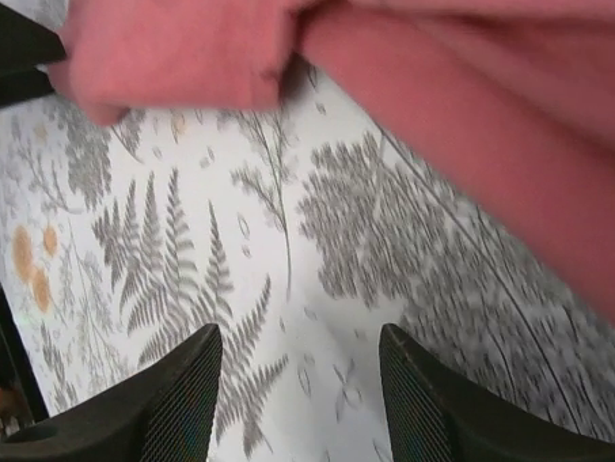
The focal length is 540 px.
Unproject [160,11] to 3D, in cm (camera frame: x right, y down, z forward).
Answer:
(-5.2, -7.7, 19.3)

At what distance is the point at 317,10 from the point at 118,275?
177 mm

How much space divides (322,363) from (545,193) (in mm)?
89

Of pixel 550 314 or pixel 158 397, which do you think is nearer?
pixel 158 397

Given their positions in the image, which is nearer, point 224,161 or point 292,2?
point 292,2

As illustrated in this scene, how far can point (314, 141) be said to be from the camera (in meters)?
0.169

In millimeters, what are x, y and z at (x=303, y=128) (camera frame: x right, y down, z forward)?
(-1, -32, 173)

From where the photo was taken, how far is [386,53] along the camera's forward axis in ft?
0.440

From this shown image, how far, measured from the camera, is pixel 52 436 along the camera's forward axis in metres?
0.070

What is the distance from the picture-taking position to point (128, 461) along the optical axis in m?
0.070

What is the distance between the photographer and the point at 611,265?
0.331 ft

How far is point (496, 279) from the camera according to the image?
0.128 meters

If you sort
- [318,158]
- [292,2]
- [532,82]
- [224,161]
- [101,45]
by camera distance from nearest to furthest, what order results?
[532,82], [292,2], [318,158], [224,161], [101,45]

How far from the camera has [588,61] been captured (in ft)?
0.349

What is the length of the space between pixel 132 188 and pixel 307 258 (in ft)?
0.390

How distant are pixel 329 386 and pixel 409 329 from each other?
3.8 centimetres

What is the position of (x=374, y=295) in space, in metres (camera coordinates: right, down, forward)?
(0.019, 0.019, 0.154)

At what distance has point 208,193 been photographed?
21.1cm

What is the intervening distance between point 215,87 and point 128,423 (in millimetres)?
129

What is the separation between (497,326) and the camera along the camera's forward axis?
128mm

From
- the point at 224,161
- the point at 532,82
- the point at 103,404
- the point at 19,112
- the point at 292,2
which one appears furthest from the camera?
the point at 19,112

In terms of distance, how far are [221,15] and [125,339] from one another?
0.167m
